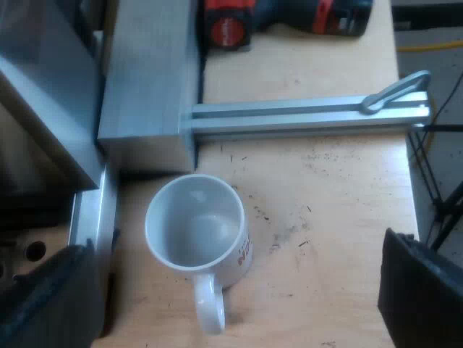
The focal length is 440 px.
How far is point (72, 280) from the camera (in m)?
0.09
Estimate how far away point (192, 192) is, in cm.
39.7
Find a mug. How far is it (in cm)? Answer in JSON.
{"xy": [195, 224], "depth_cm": 44.6}
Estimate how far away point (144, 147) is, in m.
0.43
